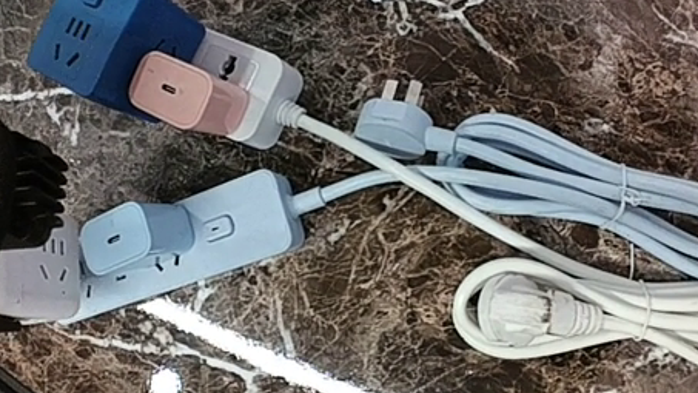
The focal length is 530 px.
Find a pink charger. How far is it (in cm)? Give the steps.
Pixel: (184, 96)
Endpoints: (175, 125), (201, 70)
Apparent size = √((201 - 175)² + (125 - 70)²) = 61 px
Real size ≈ 2.6 cm
Distance = focal length × real size / apparent size = 530 × 2.6 / 61 = 22.6 cm
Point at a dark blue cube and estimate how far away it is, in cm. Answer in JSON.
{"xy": [108, 19], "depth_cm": 20.5}
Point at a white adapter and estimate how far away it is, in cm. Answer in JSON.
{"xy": [273, 85], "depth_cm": 25.5}
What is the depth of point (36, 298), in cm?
21.8
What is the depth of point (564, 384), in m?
0.262
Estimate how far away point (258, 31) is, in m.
0.289
